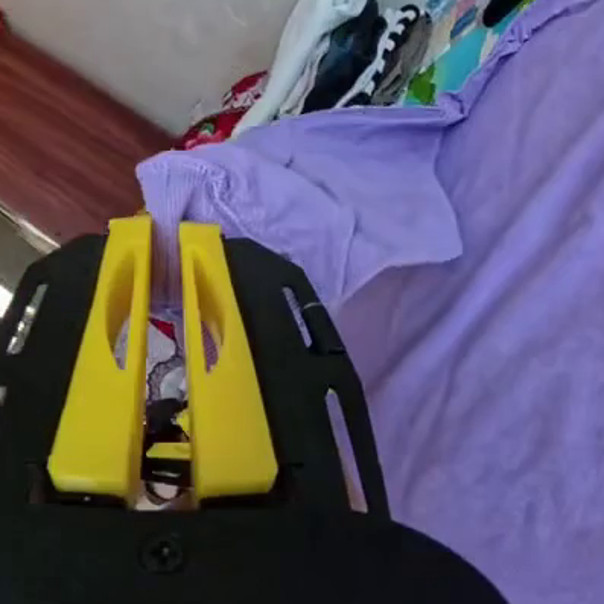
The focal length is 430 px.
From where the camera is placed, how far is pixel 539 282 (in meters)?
0.29

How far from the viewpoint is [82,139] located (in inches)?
65.78

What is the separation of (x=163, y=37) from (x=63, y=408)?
1685mm

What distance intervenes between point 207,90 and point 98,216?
0.73 metres

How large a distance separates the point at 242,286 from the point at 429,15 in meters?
1.13

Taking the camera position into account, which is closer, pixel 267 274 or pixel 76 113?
pixel 267 274

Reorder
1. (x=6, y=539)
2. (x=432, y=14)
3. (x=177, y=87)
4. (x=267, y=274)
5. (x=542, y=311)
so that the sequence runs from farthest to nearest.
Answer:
(x=177, y=87) → (x=432, y=14) → (x=542, y=311) → (x=267, y=274) → (x=6, y=539)

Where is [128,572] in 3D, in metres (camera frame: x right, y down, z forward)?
(-0.019, 0.035, 0.046)

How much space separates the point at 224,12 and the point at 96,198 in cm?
99.5

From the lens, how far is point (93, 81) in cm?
173.1

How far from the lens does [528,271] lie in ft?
1.00

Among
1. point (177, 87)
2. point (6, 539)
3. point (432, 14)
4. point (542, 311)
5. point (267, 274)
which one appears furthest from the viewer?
point (177, 87)

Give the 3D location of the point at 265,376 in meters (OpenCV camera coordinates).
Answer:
(-0.006, 0.014, 0.079)

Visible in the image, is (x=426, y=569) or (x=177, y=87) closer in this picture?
(x=426, y=569)

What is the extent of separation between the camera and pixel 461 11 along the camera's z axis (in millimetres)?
756

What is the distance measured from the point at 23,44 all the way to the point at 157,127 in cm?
83.9

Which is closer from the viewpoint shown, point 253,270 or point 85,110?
point 253,270

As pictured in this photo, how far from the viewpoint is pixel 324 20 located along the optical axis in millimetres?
714

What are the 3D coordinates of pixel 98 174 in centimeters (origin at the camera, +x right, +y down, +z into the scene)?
(-89.8, -56.3, 170.0)

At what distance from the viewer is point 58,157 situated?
1.62 metres

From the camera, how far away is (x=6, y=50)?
58.70 inches

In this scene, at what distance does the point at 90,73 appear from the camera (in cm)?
167.6

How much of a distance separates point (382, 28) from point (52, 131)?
1541 millimetres
